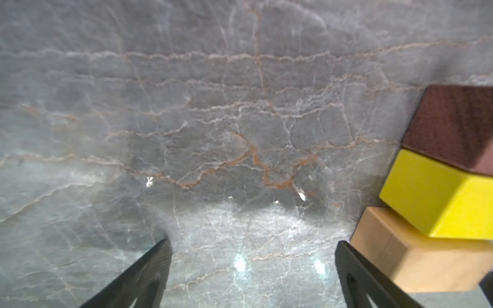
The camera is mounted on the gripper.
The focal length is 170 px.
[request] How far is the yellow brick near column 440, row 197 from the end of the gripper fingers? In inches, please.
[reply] 4in
